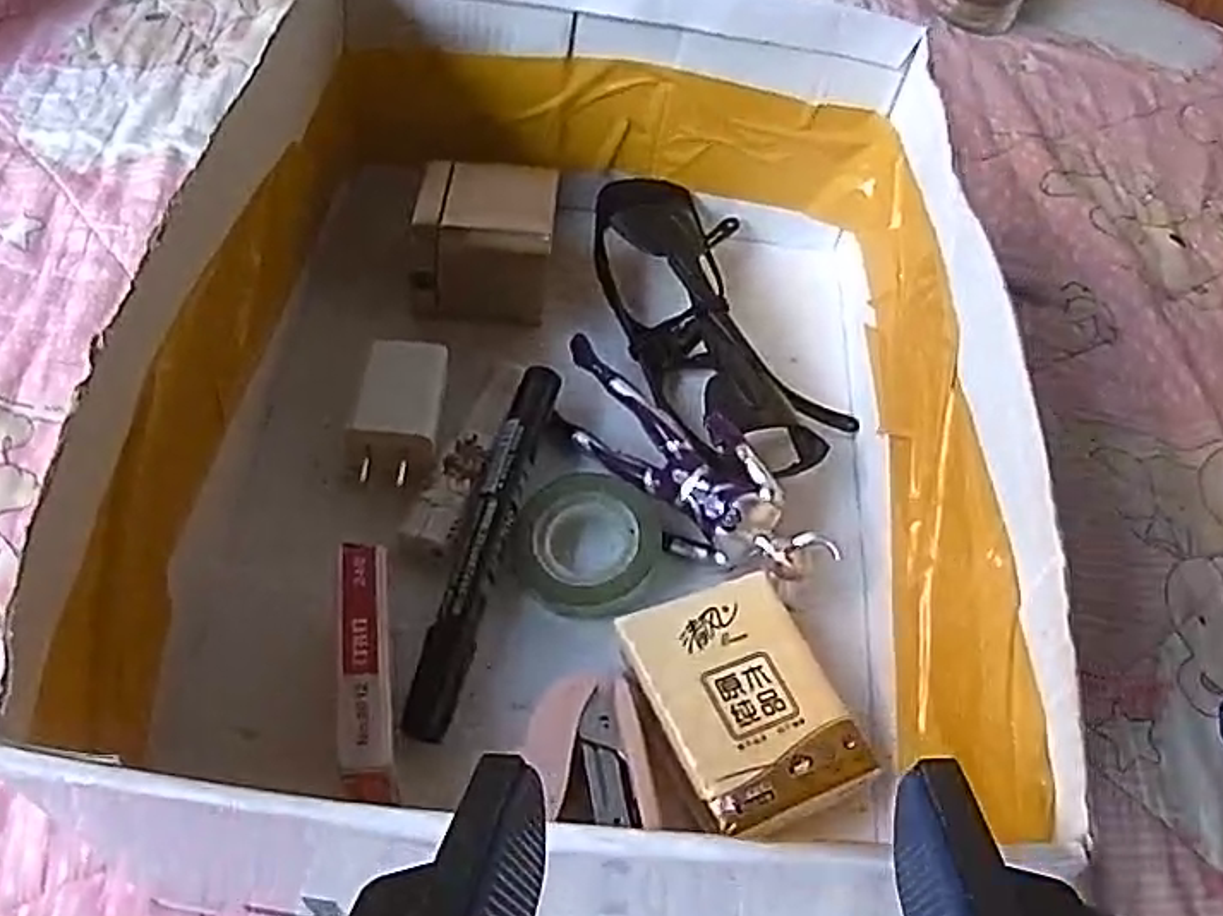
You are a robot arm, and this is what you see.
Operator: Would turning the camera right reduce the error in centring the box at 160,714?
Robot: no
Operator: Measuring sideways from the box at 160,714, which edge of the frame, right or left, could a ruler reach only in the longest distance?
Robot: right
